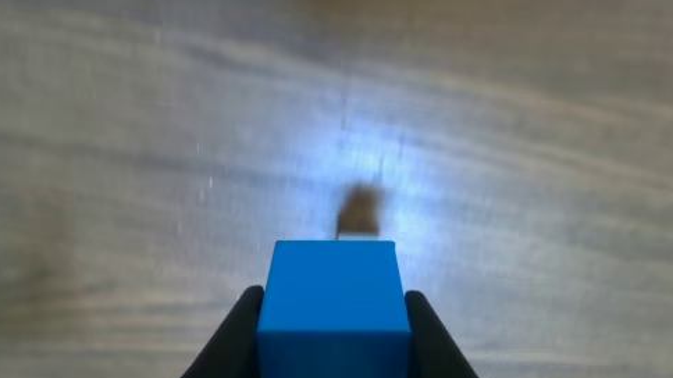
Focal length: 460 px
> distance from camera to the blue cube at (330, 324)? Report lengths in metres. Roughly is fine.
Close to 0.08 metres.
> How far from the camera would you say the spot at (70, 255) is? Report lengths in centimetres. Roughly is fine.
Somewhere near 30 centimetres.
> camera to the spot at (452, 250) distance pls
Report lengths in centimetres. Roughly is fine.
The depth is 28 centimetres.
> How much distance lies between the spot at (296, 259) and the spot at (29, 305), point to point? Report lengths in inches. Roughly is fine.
Looks like 12 inches.
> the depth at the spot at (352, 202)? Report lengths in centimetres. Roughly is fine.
Somewhere near 28 centimetres.
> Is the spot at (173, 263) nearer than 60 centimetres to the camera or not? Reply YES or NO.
YES
